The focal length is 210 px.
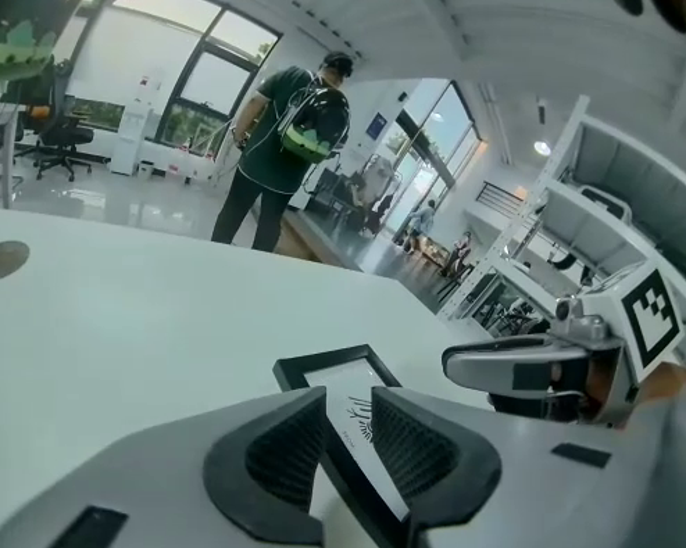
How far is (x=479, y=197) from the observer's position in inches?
253.05

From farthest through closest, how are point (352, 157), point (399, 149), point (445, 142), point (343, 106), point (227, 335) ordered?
point (445, 142), point (399, 149), point (352, 157), point (343, 106), point (227, 335)

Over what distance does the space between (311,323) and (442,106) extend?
6.308 meters

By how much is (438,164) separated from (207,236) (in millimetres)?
5882

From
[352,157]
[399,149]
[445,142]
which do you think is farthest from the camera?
[445,142]

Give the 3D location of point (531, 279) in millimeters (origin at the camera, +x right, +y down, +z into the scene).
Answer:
(771, 11, 684)

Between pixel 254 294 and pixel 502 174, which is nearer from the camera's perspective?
pixel 254 294

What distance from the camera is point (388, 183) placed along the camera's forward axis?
4.299 meters

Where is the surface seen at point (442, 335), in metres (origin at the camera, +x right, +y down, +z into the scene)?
(0.228, 0.139, 0.440)

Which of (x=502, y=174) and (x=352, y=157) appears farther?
(x=502, y=174)

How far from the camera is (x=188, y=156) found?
2340 millimetres

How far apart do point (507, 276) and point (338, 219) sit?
10.941 ft

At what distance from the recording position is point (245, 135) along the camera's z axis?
1153 millimetres

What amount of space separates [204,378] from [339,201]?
11.487 ft

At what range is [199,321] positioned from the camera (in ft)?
0.514

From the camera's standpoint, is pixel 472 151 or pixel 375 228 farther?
pixel 472 151

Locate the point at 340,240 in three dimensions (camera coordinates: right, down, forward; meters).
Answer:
(-0.031, -0.494, 3.081)

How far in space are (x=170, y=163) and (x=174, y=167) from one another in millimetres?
82

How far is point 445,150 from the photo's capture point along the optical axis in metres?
5.091

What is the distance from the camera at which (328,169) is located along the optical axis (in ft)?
11.081

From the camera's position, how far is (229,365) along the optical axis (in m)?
0.145

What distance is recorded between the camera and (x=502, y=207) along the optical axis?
5.924 m

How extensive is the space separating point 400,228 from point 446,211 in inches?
68.15
